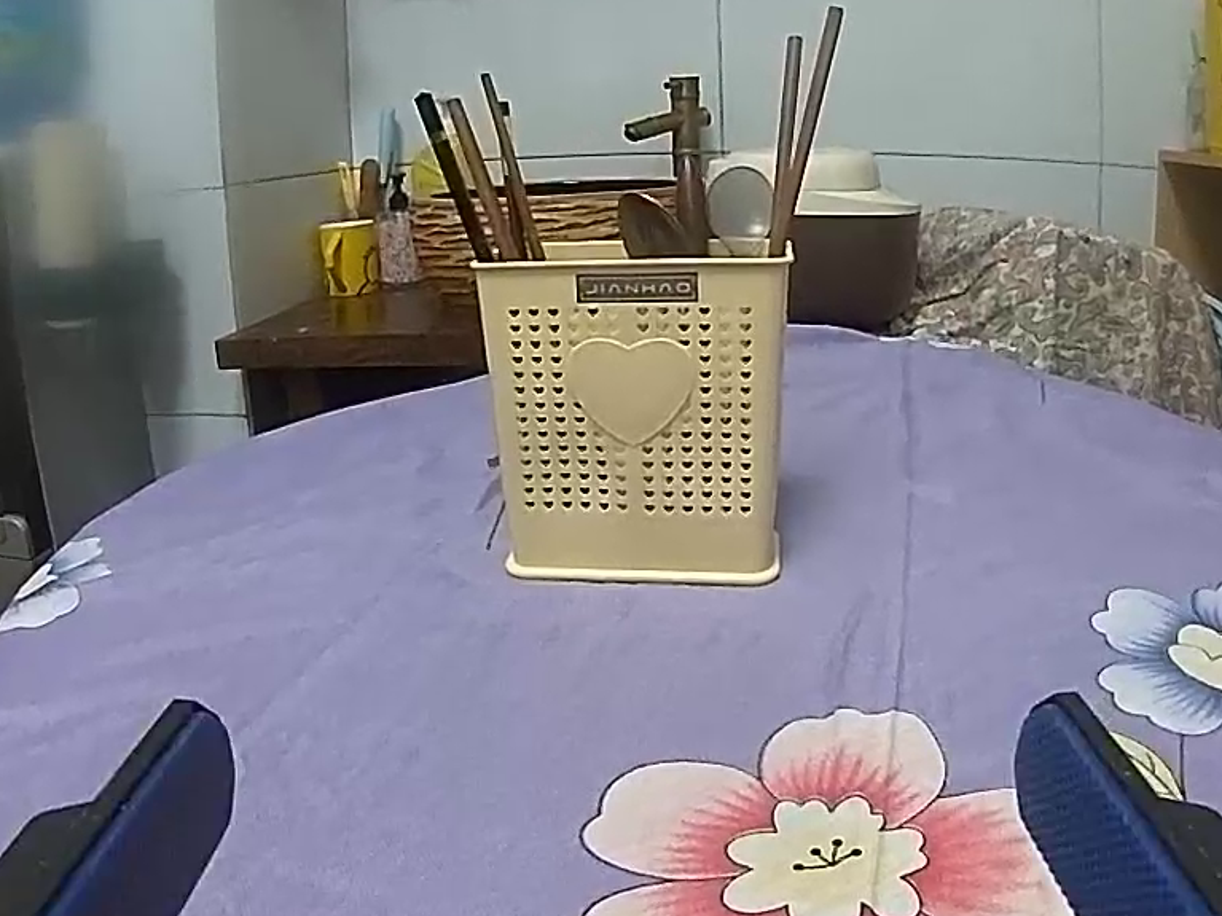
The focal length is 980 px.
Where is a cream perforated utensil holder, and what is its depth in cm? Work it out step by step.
Location: (634, 379)
Endpoints: (493, 407), (780, 417)
Apparent size = sqrt((780 - 493)**2 + (417 - 407)**2) = 287 px
Actual size ~ 13.0 cm
Depth = focal length * actual size / apparent size = 980 * 13.0 / 287 = 44.4 cm
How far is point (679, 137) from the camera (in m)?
1.35
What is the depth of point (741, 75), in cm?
139.6
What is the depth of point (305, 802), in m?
0.31
